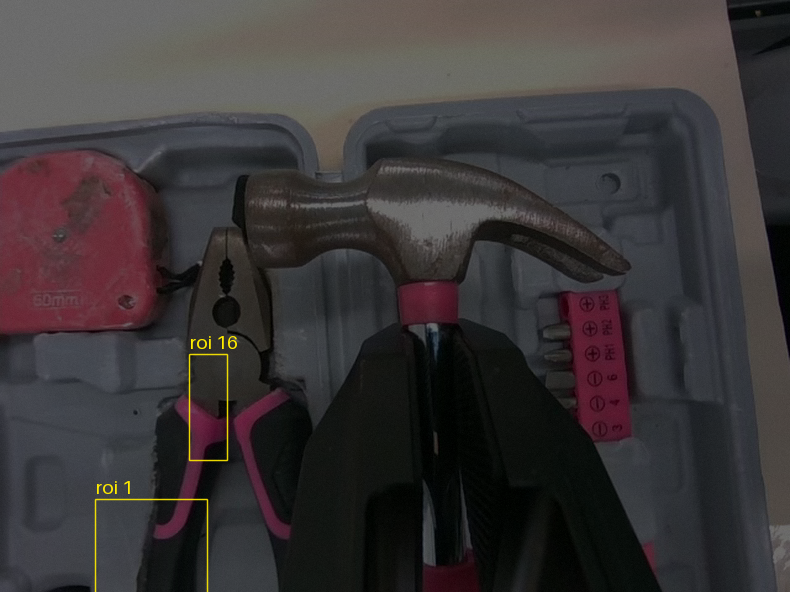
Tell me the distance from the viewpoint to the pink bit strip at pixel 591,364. 0.149 m
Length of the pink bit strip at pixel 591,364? 0.046 m
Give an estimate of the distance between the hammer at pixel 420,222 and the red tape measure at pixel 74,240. 0.122 m
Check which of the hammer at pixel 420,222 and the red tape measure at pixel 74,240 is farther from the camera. the red tape measure
